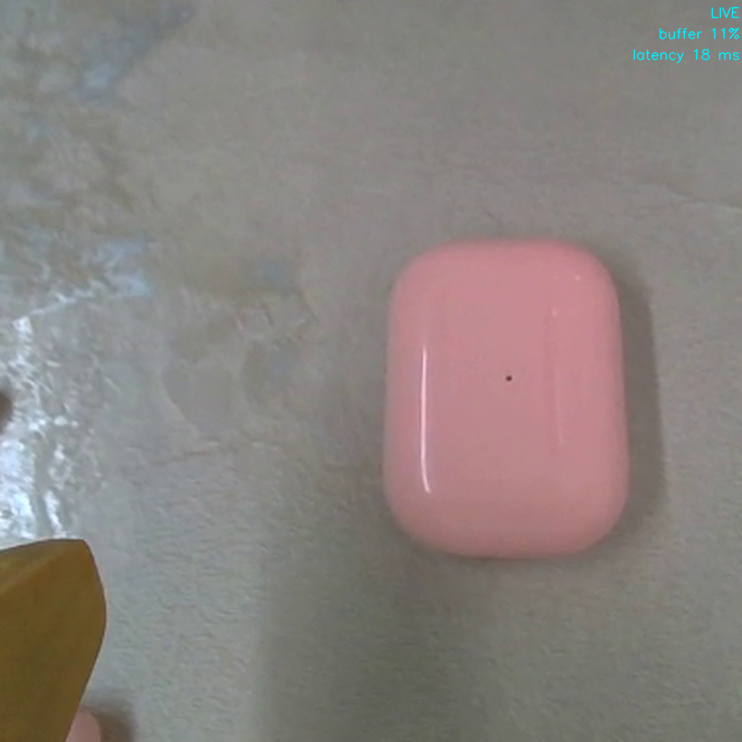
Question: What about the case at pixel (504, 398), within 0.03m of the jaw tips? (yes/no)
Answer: No

